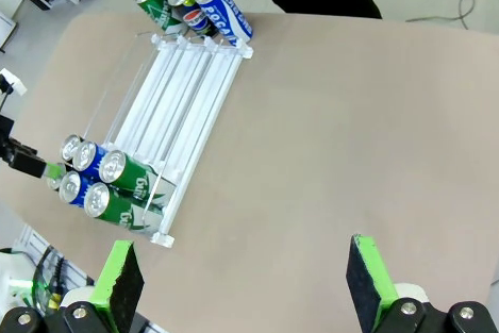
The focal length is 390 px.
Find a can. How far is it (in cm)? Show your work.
Position in the image: (222, 11)
Edge pixels: (212, 22), (236, 5)
Size in pixels = sqrt((236 - 212)^2 + (22 - 5)^2) = 29 px
Real size ≈ 5.1 cm
Depth = focal length * real size / size in pixels = 390 * 5.1 / 29 = 68.6 cm
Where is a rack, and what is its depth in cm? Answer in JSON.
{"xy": [170, 106], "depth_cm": 72.6}
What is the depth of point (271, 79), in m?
0.656
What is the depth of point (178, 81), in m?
0.745
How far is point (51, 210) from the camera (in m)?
0.772
